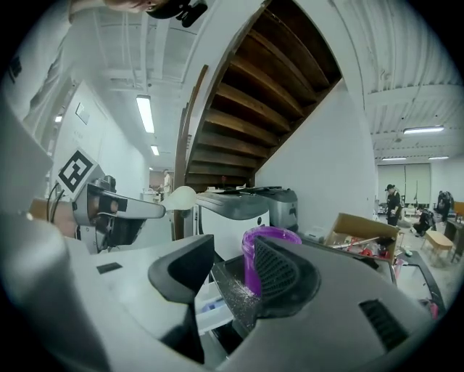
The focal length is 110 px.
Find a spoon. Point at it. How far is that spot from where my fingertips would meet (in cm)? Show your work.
Where the fingertips would meet: at (225, 234), depth ≈ 10.7 cm
Spoon: at (180, 197), depth ≈ 20.0 cm
Forward = object depth − fingertip depth = 20.0 − 10.7 = 9.3 cm
Right of the fingertips ≈ -9.5 cm
Down from the fingertips ≈ -2.3 cm
Distance = √(forward² + right² + down²) = √(9.3² + (-9.5)² + (-2.3)²) = 13.5 cm
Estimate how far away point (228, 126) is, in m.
1.11
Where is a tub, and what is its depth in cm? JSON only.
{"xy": [251, 272], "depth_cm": 25.0}
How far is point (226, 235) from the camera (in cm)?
58.5
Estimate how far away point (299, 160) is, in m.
1.35
